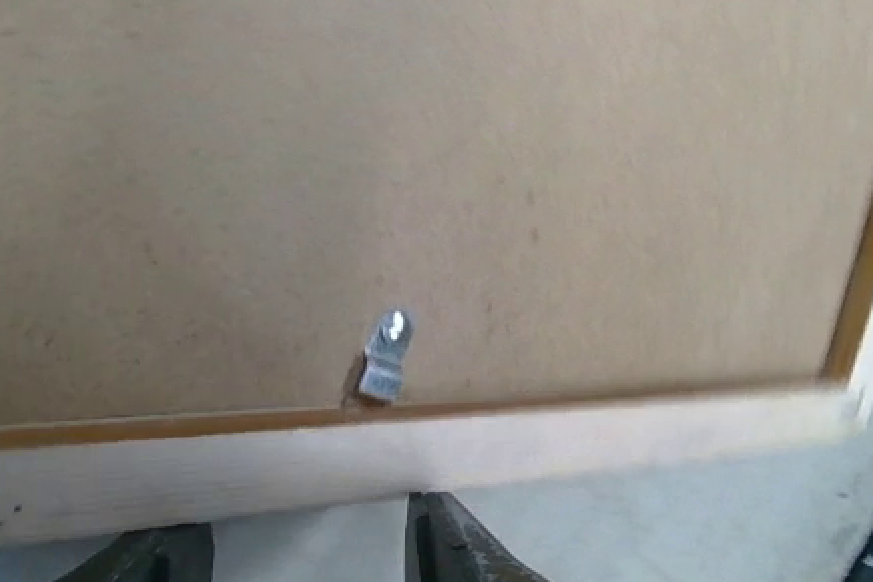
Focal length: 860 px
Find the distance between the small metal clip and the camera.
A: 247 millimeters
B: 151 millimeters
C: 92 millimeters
B
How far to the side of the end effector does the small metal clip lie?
14 millimeters to the right
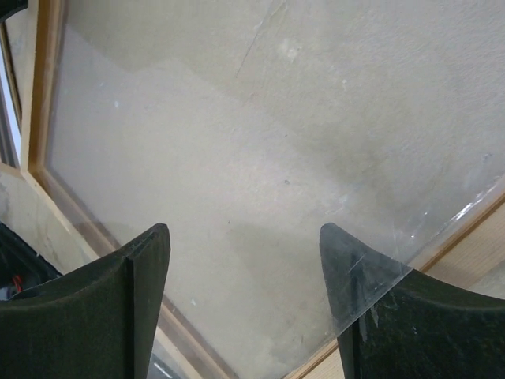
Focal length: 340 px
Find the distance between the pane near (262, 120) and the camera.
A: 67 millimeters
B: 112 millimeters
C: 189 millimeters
C
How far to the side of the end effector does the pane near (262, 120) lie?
9 millimeters to the right
